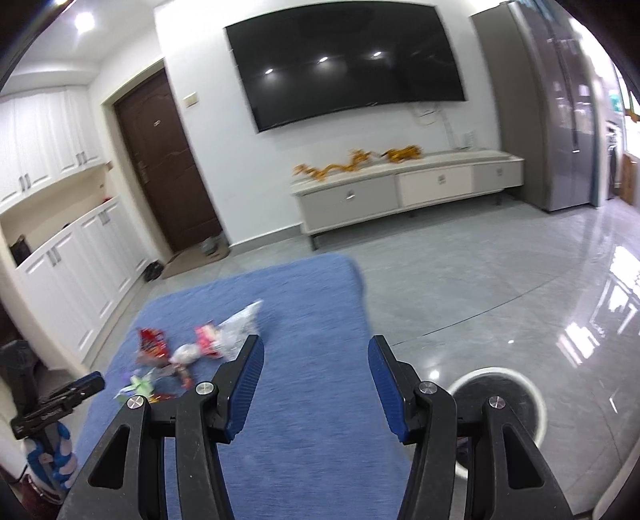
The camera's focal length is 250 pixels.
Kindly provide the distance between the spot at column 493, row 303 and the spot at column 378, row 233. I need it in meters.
Approximately 0.896 meters.
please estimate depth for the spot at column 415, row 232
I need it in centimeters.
I'd estimate 146.7 centimeters.
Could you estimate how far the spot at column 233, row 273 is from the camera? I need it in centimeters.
165.4 centimeters.
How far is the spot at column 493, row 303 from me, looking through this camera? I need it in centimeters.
The depth is 84.3 centimeters.
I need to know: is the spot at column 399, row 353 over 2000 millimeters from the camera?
no
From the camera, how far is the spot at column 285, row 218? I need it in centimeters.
Roughly 175.5 centimeters from the viewpoint.
